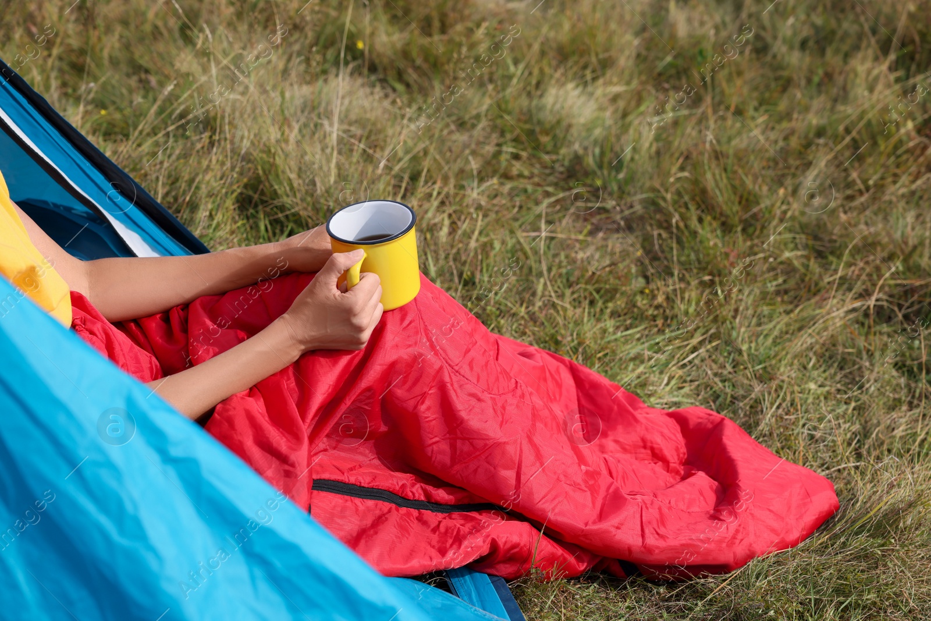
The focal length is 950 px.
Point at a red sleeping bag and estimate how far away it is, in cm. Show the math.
Position in the image: (479, 447)
Edges: (77, 330), (809, 531)
Size in pixels = √((809 - 77)² + (531 - 330)²) = 759 px
Real size ≈ 72.7 cm
Distance = focal length · real size / size in pixels = 950 · 72.7 / 759 = 91.0 cm
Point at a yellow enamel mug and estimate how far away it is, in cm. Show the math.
Position in the image: (380, 247)
Edges: (354, 205), (412, 299)
Size in pixels = √((412 - 354)² + (299 - 205)²) = 110 px
Real size ≈ 10.1 cm
Distance = focal length · real size / size in pixels = 950 · 10.1 / 110 = 87.2 cm
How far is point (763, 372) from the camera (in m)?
1.26
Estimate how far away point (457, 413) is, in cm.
87.9
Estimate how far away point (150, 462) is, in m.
0.66
